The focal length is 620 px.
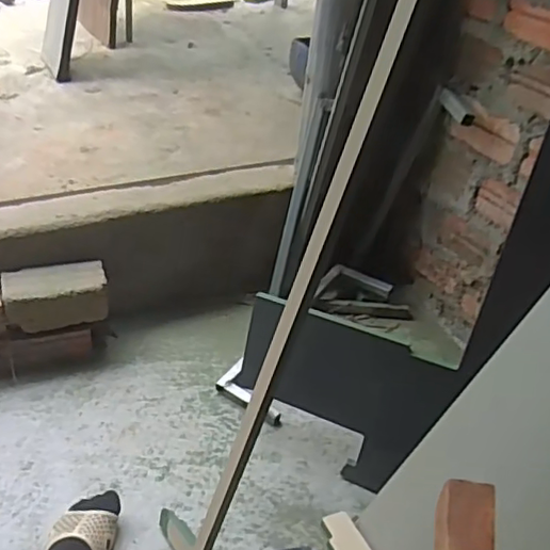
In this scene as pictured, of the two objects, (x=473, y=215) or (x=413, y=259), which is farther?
(x=413, y=259)

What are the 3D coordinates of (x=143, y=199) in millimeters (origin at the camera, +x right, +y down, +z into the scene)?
(-255, -142, 1204)

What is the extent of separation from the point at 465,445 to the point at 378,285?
0.569 metres

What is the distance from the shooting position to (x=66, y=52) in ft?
6.339

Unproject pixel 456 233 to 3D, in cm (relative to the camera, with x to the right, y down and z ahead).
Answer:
(34.4, -7.2, 128.1)

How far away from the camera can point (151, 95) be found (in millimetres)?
1876

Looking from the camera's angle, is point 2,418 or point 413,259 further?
point 413,259

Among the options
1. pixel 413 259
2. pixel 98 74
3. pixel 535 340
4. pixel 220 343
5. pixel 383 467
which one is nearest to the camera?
pixel 535 340

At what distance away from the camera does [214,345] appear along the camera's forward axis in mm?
1213

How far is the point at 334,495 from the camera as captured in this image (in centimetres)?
94.2

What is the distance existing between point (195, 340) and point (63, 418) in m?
0.311

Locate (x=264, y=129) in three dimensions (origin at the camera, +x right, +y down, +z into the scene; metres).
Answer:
(-0.033, -0.370, 1.693)

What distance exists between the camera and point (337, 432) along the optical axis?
3.474 ft

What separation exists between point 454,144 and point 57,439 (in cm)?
89.9

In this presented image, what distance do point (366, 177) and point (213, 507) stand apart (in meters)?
0.835

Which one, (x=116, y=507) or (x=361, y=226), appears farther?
(x=361, y=226)

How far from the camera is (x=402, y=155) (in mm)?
1340

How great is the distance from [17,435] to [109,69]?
4.709 ft

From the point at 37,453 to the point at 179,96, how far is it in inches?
47.61

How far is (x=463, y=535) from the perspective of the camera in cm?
52.1

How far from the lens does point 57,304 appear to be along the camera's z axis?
1.081 metres

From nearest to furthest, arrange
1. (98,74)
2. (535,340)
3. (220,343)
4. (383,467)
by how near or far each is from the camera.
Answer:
(535,340) < (383,467) < (220,343) < (98,74)

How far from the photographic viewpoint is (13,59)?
85.03 inches
